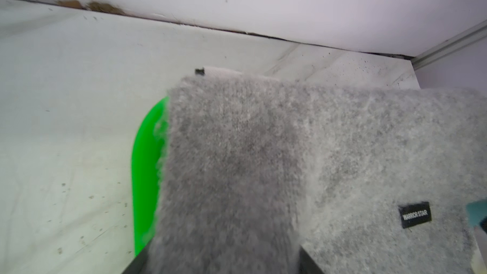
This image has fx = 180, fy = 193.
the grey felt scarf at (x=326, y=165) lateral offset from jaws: right 2.1 in
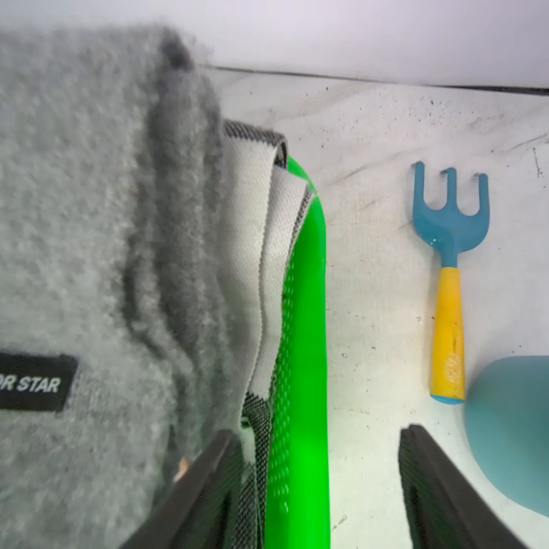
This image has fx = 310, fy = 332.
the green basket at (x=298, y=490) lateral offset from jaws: left 0.4 in
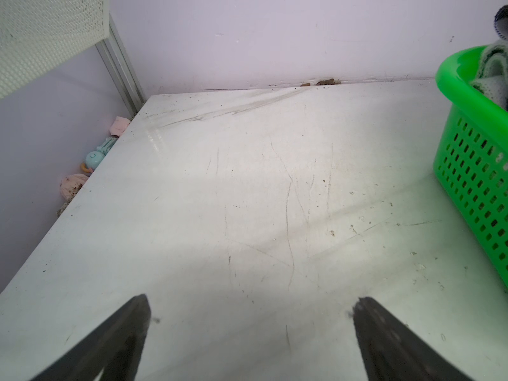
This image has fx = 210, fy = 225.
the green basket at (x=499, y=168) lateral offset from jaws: right 6.8 in
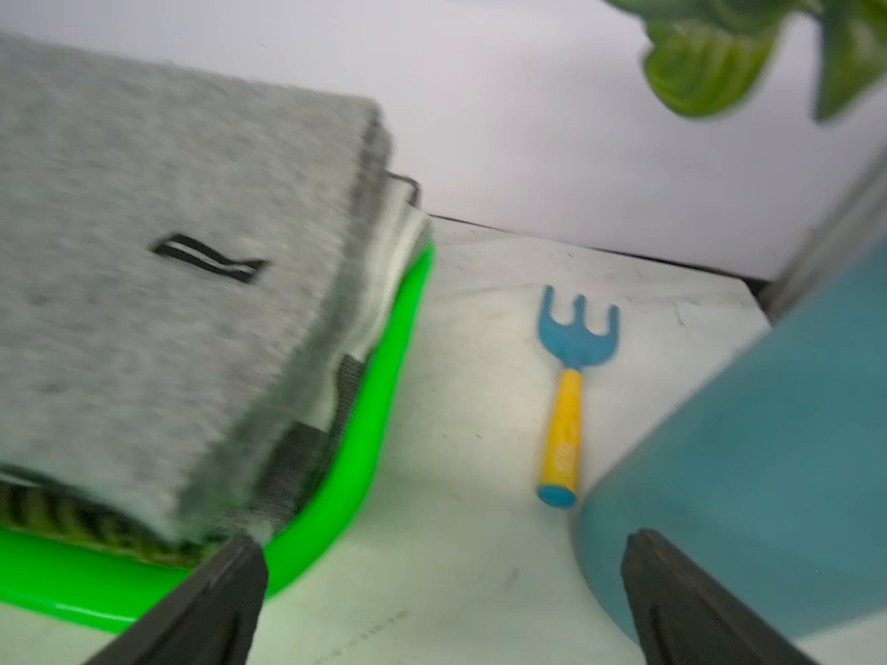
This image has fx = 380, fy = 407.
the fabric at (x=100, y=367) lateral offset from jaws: left 4.6 in
